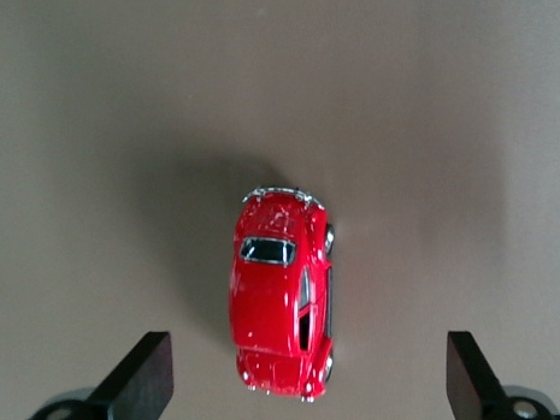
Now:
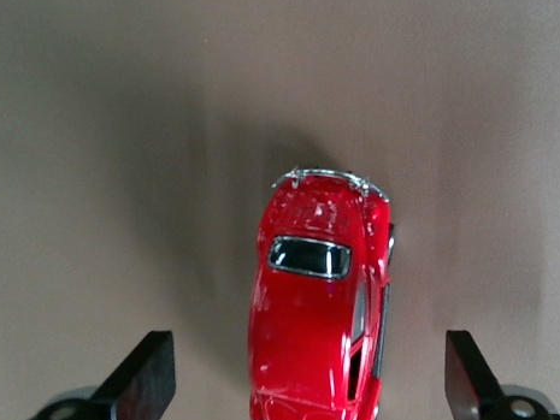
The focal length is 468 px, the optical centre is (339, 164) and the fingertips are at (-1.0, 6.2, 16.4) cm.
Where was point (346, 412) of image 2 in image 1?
[303, 361]
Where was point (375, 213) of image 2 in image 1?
[314, 217]
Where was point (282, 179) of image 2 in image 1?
[249, 196]
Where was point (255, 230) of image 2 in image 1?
[231, 232]
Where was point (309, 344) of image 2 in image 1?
[272, 313]
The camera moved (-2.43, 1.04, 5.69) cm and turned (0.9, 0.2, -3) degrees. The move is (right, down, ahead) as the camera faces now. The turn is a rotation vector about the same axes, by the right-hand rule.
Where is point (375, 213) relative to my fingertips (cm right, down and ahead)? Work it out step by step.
Same point in image 1: (314, 217)
Lens distortion: small
Corrected for the turn = (314, 217) rotated by (-0.9, -0.2, 3) degrees = (309, 223)
Shift in x = 309 - 375 = -66 px
Pixels from centre = 309 - 339 = -30 px
Depth = (focal length · move right - pixels from centre · move ahead) / shift = (468 · (-2.43) - (-30) · 5.69) / (-66) = (-1137.24 - (-170.7)) / (-66) = -966.54 / (-66) = 14.6 cm
Right of the camera = (x - centre x) · depth / focal length = (375 - 339) · 14.6 / 468 = 1.1 cm
Down from the camera = (y - centre y) · depth / focal length = (213 - 164) · 14.6 / 468 = 1.5 cm
Offset = (right, down, depth) - fingertips = (1.1, 1.5, 14.6) - (-1.0, 6.2, 16.4) = (2.1, -4.7, -1.8) cm
Between the fingers? no
